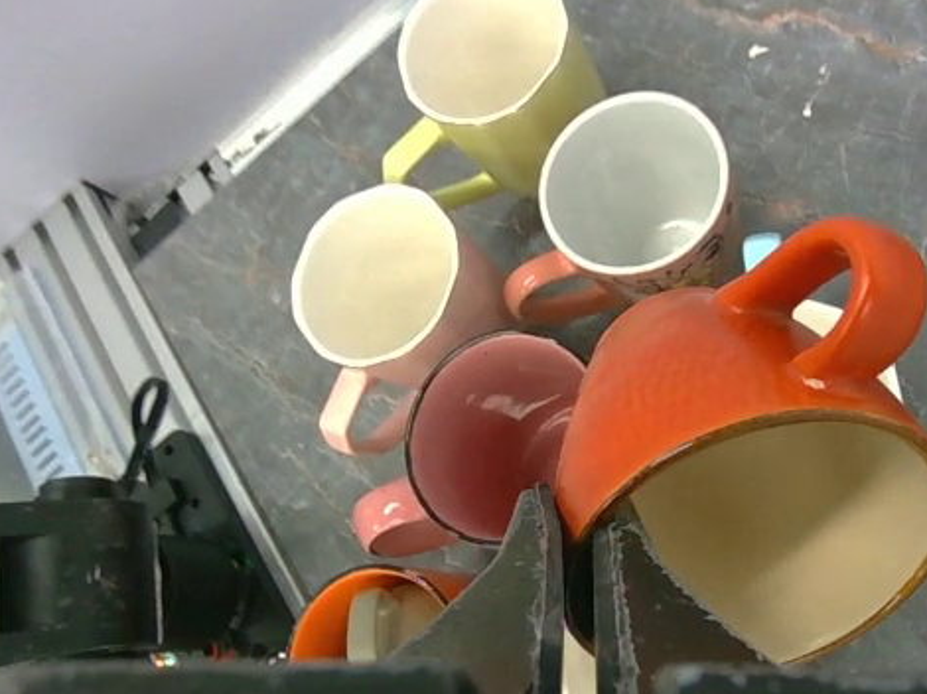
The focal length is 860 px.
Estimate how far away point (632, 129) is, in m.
0.368
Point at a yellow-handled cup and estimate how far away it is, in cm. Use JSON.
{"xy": [501, 83], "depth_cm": 38.9}
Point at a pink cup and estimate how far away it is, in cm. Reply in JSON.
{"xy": [496, 399], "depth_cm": 35.4}
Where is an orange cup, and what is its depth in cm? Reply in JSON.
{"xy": [322, 627], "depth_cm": 38.4}
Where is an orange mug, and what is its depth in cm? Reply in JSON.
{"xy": [740, 424], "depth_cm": 11.6}
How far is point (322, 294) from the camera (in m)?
0.384
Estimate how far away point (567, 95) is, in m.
0.381
